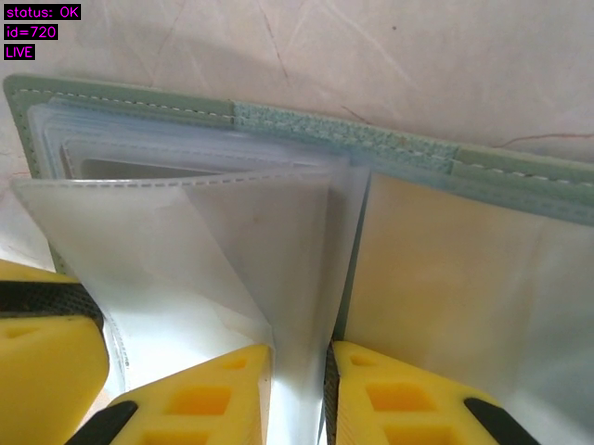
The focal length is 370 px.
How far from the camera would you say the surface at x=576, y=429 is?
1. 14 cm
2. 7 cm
2
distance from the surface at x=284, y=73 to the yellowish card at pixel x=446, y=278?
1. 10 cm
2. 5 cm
2
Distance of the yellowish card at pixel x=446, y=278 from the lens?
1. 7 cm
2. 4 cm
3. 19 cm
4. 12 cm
1
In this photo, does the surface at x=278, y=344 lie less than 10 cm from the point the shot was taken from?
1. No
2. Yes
2
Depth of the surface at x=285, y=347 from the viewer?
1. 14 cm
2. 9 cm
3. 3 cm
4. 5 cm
2
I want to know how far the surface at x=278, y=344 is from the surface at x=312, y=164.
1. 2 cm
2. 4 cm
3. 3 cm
2
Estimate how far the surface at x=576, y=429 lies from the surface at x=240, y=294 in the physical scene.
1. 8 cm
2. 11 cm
1
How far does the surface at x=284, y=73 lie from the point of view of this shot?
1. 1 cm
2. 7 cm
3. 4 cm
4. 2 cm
2
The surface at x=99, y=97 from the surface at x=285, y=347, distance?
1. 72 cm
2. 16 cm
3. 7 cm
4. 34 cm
3
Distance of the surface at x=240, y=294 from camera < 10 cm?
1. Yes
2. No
1
